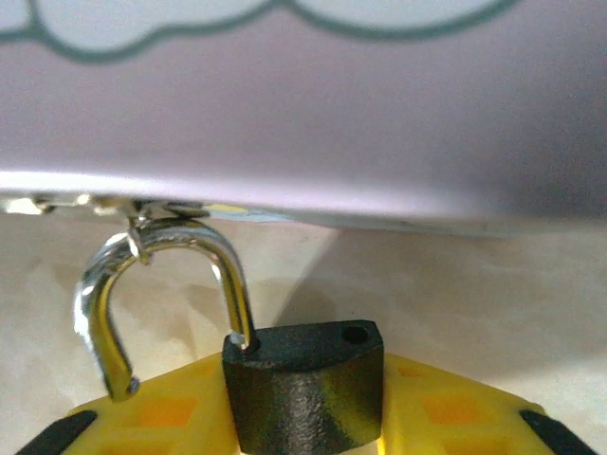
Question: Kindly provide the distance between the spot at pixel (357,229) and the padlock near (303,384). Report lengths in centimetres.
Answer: 4.1

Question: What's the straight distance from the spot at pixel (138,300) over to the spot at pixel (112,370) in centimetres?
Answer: 3.6

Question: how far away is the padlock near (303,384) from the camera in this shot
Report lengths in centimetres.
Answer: 7.2

